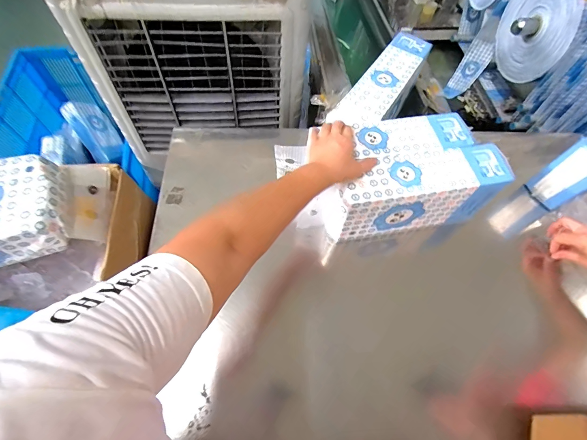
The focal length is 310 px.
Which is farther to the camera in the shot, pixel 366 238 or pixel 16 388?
pixel 366 238

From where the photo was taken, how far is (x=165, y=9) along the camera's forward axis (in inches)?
28.25

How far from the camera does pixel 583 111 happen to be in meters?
1.26

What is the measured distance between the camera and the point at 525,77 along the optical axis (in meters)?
1.54

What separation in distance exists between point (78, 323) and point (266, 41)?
0.84m

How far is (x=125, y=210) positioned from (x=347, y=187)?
43.4 centimetres

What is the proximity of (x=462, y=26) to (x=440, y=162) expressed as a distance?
6.390ft

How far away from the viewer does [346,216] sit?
0.57 meters

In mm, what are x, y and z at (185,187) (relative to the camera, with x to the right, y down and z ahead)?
(-248, -75, 722)

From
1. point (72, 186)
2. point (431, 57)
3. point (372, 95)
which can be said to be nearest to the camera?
point (72, 186)

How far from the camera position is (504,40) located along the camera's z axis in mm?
1643

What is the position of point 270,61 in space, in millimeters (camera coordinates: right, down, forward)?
(-64, -442, 879)

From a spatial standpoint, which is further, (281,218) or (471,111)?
(471,111)

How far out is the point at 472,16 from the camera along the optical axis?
191.3 centimetres

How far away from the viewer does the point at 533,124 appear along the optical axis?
1481 mm

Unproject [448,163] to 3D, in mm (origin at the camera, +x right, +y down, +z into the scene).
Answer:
(287, -106, 583)

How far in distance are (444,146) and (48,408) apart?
65.0 cm

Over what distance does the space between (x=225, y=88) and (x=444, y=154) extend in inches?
25.40

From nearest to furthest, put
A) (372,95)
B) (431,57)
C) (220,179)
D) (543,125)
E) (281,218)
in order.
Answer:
(281,218)
(372,95)
(220,179)
(543,125)
(431,57)

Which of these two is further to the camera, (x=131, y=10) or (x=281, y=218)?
(x=131, y=10)

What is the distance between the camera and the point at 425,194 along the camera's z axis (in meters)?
0.56

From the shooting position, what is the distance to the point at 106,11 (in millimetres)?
711

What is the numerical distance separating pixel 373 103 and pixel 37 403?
25.89 inches
